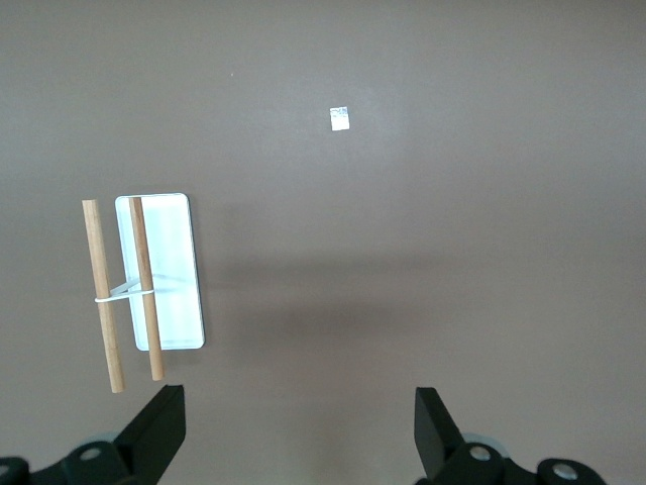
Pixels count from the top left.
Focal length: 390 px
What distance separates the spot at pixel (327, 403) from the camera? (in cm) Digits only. 62.6
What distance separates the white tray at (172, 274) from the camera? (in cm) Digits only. 58.4
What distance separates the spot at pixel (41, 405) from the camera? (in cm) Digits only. 63.4
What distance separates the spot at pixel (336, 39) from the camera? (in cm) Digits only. 53.0
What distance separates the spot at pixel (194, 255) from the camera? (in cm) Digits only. 58.1
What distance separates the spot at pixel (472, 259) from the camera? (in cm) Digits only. 58.1
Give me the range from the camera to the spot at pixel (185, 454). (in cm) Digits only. 64.6
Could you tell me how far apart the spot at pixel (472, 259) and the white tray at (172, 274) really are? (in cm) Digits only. 45.0
